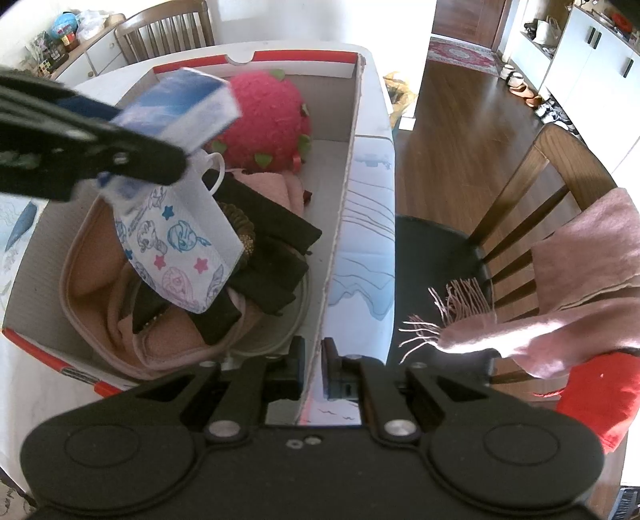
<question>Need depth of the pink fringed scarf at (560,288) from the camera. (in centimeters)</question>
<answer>Estimated at 32.4cm.</answer>
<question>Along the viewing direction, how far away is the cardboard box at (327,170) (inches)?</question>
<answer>The camera is 11.0in from the cardboard box at (327,170).</answer>
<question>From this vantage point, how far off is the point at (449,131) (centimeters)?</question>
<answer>The camera is 134.4cm from the point at (449,131).</answer>
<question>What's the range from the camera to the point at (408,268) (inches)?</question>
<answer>About 22.3in from the camera.</answer>
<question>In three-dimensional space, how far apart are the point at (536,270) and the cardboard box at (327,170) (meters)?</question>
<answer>Best guess: 0.379m.</answer>
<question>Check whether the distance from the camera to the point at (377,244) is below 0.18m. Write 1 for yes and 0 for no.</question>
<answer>0</answer>
